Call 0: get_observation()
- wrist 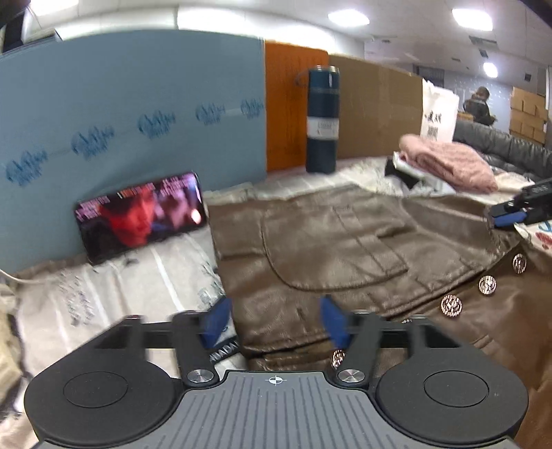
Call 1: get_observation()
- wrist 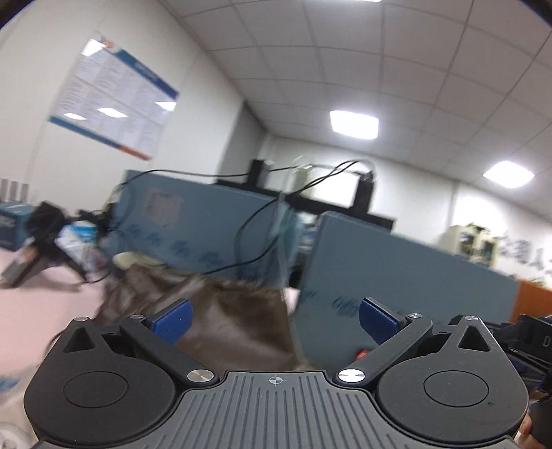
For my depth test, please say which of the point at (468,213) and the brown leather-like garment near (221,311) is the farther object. point at (468,213)
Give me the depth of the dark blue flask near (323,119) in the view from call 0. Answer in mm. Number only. 462
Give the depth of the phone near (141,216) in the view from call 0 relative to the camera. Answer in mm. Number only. 272
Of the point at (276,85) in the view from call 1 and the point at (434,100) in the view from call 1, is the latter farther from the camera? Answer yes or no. no
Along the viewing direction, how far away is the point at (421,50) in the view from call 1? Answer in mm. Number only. 1411
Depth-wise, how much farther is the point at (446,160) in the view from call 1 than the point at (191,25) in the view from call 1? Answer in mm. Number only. 1283
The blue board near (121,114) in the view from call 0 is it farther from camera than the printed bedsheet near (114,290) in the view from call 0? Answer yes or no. yes
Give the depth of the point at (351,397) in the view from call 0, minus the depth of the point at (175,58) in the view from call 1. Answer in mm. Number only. -1845
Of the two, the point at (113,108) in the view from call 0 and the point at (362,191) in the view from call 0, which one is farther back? point at (362,191) in the view from call 0
